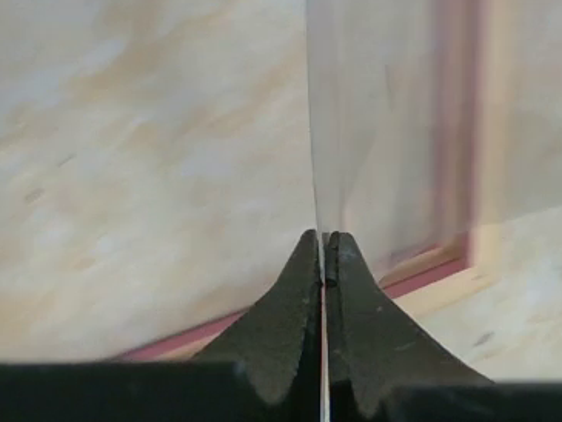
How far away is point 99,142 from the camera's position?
0.683ft

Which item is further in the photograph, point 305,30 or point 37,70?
point 305,30

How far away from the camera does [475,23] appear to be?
257mm

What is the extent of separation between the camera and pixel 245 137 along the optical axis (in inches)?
9.07

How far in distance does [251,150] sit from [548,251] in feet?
0.609

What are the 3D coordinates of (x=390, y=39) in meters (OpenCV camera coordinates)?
(0.041, -0.064, 0.241)

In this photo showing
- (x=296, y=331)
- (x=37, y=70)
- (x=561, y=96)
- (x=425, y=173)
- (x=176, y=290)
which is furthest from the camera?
(x=561, y=96)

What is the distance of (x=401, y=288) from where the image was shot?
295mm

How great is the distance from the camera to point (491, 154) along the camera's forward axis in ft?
0.951

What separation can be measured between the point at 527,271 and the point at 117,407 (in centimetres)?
33.0

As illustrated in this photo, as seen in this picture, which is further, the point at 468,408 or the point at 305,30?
the point at 305,30

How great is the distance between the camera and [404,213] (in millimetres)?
278

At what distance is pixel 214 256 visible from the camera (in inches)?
9.60

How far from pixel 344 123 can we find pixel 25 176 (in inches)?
4.39

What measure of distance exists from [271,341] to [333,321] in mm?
12

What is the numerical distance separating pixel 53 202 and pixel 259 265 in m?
0.080

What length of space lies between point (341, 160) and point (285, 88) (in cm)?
4.0

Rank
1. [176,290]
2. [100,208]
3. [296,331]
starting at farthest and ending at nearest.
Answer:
[176,290]
[100,208]
[296,331]

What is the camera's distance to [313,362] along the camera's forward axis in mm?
79

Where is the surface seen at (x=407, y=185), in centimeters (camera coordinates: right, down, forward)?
(5.3, -1.1, 27.3)

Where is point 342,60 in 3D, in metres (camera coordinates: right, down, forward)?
(0.022, -0.054, 0.236)

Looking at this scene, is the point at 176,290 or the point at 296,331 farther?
the point at 176,290

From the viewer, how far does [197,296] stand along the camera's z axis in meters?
0.248
